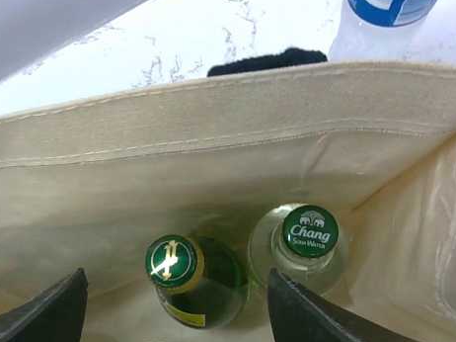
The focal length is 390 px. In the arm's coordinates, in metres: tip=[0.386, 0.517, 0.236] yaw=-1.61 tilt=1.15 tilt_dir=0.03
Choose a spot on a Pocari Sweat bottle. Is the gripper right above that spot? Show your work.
Pocari Sweat bottle: at (381, 18)
Where the gripper would land: (187, 290)
Gap right in the picture ≈ 0.137 m
Gap up in the picture ≈ 0.202 m
Picture right, in the arm's axes = (cos(yaw), sin(yaw)) = (cos(-1.61), sin(-1.61)) = (-0.039, -0.999)
Picture up, in the arm's axes = (-sin(yaw), cos(yaw)) = (0.999, -0.039)
Move = gap right · picture right + gap up · picture up = 0.137 · (-0.039, -0.999) + 0.202 · (0.999, -0.039) = (0.196, -0.145) m
New position = tip + move = (0.386, 0.517) + (0.196, -0.145) = (0.582, 0.372) m
Distance to move = √(0.196² + (-0.145)²) = 0.244 m
Lined up (within 0.02 m)? 0.244 ≥ 0.02, so no
